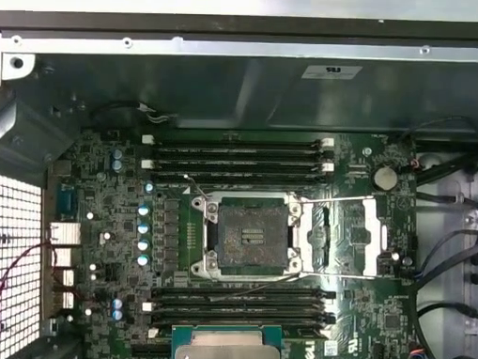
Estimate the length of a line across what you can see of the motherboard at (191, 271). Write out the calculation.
True size ≈ 29.5 cm
Opposite edges: (57, 268), (411, 276)
Apparent size = √((411 - 57)² + (276 - 268)²) = 354 px
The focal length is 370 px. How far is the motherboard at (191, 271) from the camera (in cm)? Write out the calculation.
Distance from the camera = focal length · true size / apparent size = 370 · 29.5 / 354 = 30.8 cm
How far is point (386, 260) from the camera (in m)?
0.319
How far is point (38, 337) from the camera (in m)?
0.274
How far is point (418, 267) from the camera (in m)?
0.330
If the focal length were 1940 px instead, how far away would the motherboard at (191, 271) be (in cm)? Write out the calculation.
Distance from the camera = focal length · true size / apparent size = 1940 · 29.5 / 354 = 161.7 cm
